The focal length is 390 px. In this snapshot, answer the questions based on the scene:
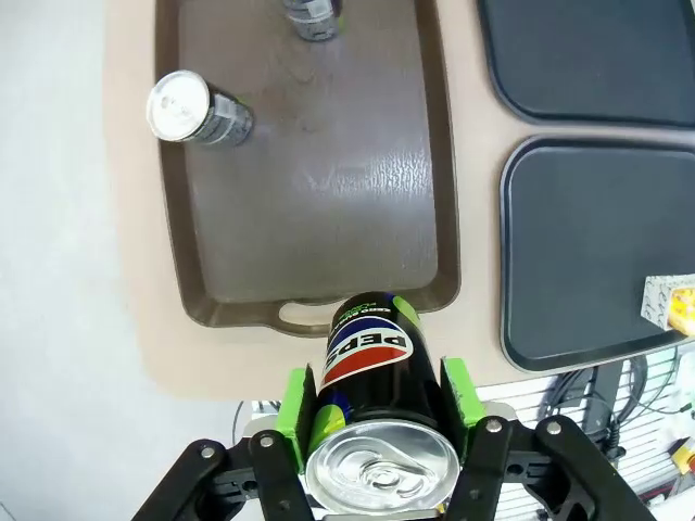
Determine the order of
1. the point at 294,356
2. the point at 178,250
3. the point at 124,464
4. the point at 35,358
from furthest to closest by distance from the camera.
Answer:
the point at 124,464 > the point at 35,358 > the point at 294,356 > the point at 178,250

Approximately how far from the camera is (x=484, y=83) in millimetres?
348

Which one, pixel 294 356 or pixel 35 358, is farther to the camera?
pixel 35 358

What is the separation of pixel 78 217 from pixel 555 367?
25.51 inches

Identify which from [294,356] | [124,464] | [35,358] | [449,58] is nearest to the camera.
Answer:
[449,58]

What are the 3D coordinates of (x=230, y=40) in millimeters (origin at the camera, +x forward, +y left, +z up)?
(345, 119, 230)

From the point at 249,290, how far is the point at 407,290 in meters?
0.167

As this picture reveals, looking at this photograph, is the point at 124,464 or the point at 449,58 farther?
the point at 124,464

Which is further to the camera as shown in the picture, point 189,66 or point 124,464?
point 124,464

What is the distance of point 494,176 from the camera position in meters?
0.371

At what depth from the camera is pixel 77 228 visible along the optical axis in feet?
1.549

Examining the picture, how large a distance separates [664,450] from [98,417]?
141.0 cm

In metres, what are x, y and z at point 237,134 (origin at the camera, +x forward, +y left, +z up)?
(0.336, 0.100, 0.120)

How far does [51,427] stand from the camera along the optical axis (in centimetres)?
89.3

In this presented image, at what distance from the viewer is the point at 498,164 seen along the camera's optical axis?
0.368 meters

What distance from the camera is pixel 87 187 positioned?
413 millimetres

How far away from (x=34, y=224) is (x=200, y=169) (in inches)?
13.07

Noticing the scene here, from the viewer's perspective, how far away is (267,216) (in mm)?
389

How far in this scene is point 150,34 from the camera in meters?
0.345

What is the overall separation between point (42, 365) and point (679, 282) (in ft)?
4.179

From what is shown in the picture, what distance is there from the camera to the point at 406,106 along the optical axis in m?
0.356

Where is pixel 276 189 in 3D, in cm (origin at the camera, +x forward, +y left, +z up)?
(38.2, 7.0, 7.6)

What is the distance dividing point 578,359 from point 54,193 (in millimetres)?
704
